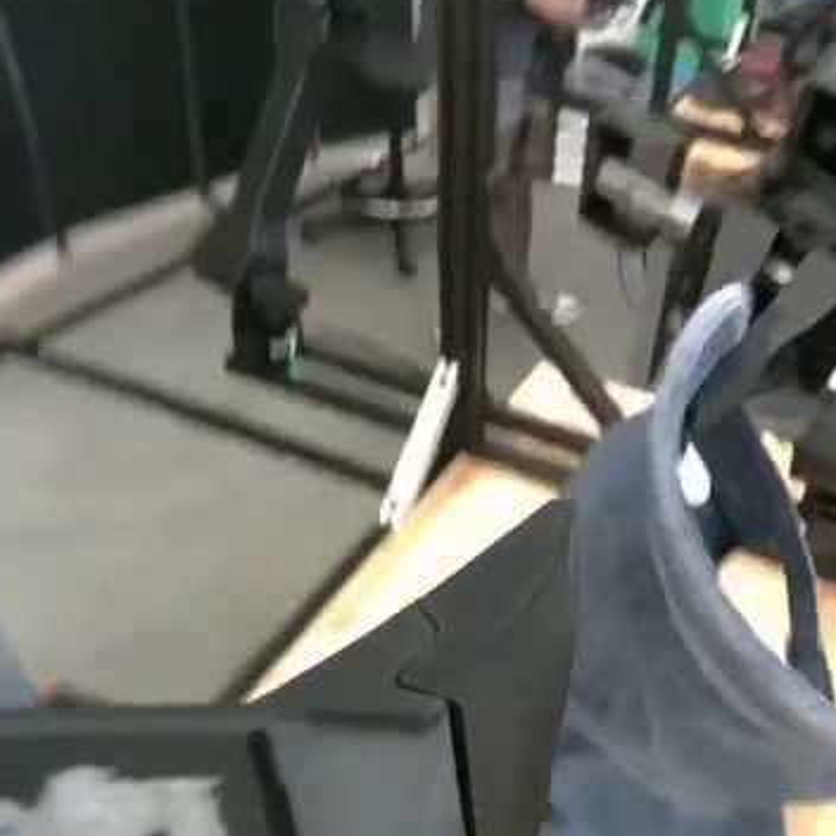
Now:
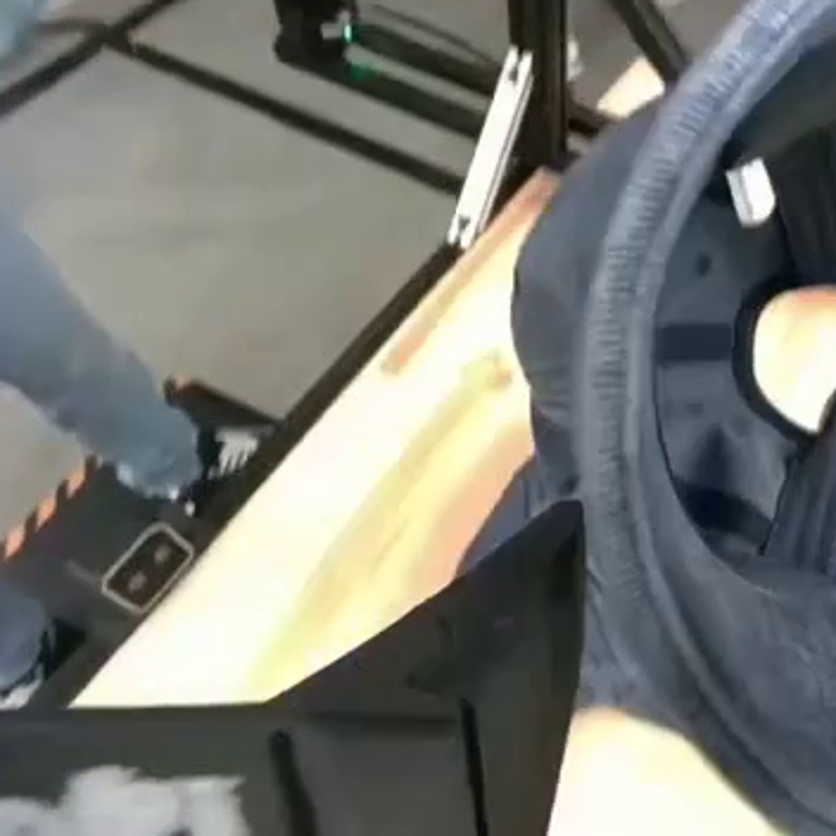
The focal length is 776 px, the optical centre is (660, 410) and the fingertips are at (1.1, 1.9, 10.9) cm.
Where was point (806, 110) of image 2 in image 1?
[714, 404]
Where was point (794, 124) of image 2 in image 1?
[707, 415]
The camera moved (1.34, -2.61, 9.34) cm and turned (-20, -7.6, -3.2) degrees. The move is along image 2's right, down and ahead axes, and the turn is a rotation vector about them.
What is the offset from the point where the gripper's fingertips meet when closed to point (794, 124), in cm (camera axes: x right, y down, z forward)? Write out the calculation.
Same point in image 1: (707, 415)
Lens distortion: too large to triangulate
Depth ≈ 14.0 cm
Right of the camera = (x − centre x) × depth / focal length = (794 − 660) × 14.0 / 776 = 2.4 cm
Down from the camera = (y − centre y) × depth / focal length = (124 − 410) × 14.0 / 776 = -5.2 cm
From the fingertips = (right, down, depth) − fingertips = (2.4, -5.2, 14.0) − (1.1, 1.9, 10.9) = (1.3, -7.1, 3.1) cm
Is that point where the fingertips would close? no
